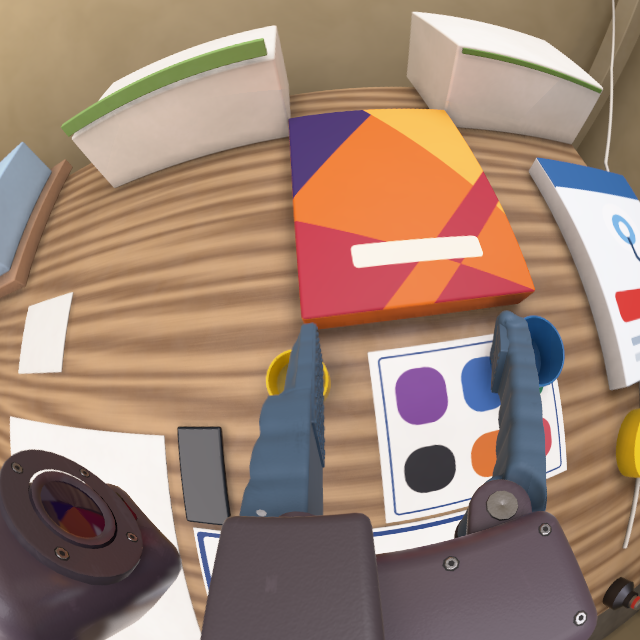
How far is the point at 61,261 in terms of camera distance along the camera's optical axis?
1.756 feet

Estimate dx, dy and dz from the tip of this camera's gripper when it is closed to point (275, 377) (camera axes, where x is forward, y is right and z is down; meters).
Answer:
(0.180, -0.059, 0.059)

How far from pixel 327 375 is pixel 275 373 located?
0.08m

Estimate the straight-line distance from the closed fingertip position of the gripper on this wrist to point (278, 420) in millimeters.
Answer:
93

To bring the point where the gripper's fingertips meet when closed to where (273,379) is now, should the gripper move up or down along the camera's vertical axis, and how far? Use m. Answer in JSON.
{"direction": "down", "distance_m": 0.060}

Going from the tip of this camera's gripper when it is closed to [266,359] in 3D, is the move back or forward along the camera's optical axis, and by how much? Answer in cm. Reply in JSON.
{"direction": "forward", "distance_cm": 20.7}

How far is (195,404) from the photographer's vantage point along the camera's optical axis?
398 millimetres

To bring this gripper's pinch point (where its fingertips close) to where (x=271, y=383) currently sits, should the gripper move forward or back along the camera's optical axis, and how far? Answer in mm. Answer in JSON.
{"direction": "forward", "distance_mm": 160}

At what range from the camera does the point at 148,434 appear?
38.8 cm

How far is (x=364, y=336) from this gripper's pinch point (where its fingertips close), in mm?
213

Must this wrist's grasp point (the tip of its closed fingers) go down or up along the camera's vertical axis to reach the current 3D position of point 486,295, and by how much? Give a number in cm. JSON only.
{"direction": "up", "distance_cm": 5.0}

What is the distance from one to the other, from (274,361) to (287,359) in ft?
0.10

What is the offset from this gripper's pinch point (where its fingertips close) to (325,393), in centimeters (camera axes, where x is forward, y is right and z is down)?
(14.1, 0.6, 7.0)

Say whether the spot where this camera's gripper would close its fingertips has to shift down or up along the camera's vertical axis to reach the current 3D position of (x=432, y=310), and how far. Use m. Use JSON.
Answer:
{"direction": "up", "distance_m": 0.030}

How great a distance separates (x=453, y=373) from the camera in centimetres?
37.4

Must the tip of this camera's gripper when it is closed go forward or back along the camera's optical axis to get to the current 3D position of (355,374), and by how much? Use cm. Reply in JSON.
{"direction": "forward", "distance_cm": 18.8}

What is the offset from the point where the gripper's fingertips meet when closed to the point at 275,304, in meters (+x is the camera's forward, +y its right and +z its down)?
(0.231, -0.067, -0.040)

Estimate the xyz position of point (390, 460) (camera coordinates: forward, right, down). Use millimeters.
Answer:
(348, 92, 183)

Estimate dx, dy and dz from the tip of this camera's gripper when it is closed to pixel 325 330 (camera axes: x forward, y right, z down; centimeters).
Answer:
(21.2, 0.7, -0.2)

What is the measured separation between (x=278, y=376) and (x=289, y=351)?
0.189 ft
